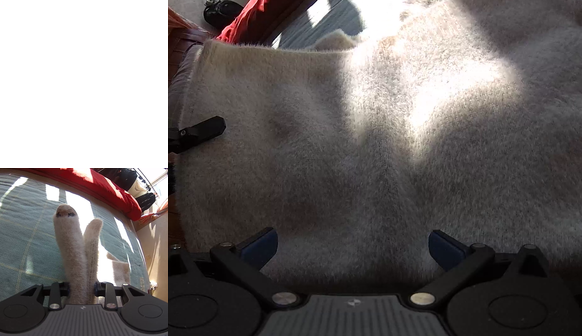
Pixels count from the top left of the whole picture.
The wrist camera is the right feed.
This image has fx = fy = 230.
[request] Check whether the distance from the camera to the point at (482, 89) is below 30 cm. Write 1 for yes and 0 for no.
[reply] 1
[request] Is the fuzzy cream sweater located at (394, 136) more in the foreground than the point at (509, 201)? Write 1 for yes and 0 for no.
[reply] 0
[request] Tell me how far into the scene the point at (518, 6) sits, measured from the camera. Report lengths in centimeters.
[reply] 13.7
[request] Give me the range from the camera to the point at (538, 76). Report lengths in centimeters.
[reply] 12.8
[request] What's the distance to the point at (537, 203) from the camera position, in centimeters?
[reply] 11.7
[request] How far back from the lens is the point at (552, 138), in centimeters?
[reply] 11.7
